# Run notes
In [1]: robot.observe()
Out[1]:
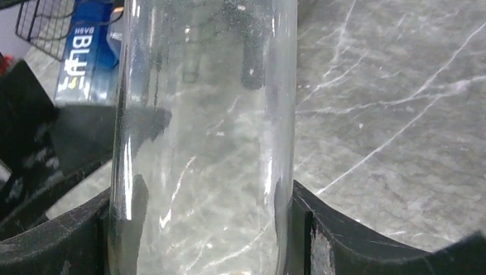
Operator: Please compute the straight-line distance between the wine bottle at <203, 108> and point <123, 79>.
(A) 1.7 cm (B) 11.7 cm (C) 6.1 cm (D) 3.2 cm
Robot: D
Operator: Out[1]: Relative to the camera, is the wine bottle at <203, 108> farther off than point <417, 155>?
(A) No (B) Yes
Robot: A
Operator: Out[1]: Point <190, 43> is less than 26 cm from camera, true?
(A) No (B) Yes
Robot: B
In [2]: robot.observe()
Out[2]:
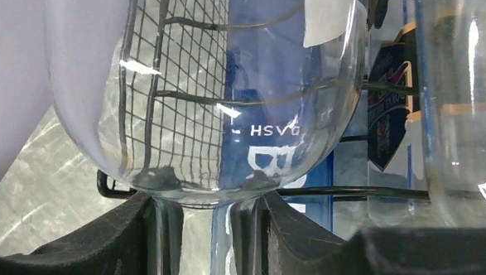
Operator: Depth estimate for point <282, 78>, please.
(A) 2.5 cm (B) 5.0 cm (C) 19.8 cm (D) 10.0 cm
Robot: D
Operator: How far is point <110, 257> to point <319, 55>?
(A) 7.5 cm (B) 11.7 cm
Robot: A
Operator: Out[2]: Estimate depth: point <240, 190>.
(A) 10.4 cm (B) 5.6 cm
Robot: A
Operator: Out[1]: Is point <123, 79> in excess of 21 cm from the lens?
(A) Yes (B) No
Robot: B
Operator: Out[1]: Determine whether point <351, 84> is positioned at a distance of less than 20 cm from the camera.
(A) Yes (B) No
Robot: B
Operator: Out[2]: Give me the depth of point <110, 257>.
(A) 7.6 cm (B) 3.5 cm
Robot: A
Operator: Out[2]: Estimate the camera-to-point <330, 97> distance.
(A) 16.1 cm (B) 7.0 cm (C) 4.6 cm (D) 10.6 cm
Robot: D
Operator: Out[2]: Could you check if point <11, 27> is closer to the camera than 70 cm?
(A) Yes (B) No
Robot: A
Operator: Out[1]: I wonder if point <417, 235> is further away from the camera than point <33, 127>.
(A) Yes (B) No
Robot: A
